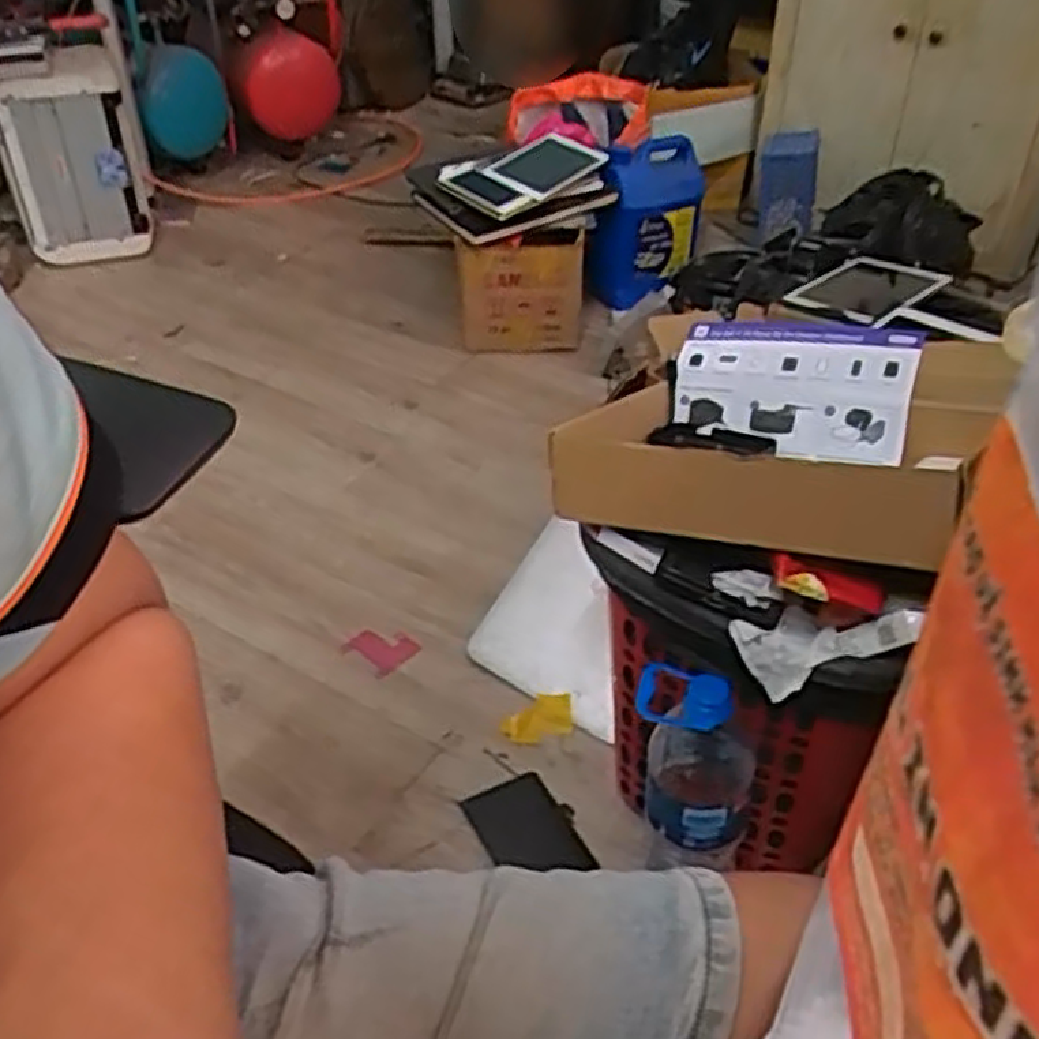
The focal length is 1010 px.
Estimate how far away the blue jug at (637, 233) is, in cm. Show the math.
Opposite edges: (664, 136), (622, 312)
Actual size ≈ 32.5 cm
Size in the image = sqrt((664 - 622)^2 + (312 - 136)^2) = 181 px
Depth = focal length * actual size / size in the image = 1010 * 32.5 / 181 = 181.4 cm
